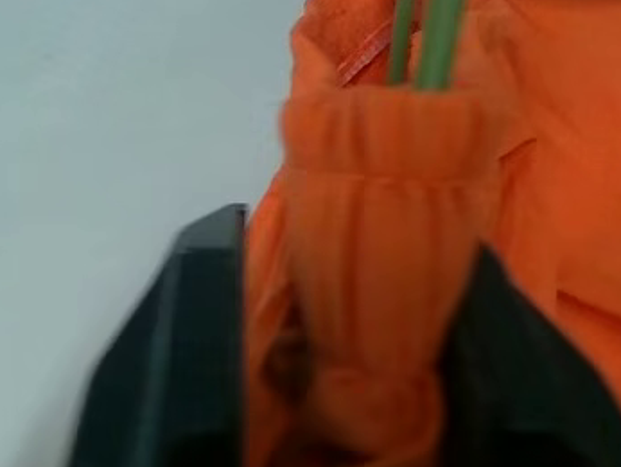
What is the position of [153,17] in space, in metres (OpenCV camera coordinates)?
(-0.070, -0.097, 0.305)

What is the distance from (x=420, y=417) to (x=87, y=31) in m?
0.291

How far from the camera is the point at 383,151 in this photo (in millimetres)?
65

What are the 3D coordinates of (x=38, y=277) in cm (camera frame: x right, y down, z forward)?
(-10.7, 1.7, 27.0)

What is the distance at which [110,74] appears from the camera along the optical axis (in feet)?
0.981

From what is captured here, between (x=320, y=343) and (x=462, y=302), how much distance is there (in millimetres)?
14

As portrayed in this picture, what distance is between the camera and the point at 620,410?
0.067m

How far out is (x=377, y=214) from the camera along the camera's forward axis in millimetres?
64

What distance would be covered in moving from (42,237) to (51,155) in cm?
3.8

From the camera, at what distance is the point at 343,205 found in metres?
0.065

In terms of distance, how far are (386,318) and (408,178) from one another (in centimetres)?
1.3

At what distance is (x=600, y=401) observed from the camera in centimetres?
6.6

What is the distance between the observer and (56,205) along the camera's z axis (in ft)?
0.919

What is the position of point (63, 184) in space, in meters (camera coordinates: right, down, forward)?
(-0.102, -0.020, 0.284)

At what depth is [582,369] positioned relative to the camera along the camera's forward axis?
65 millimetres

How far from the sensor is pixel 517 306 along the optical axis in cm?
6.7
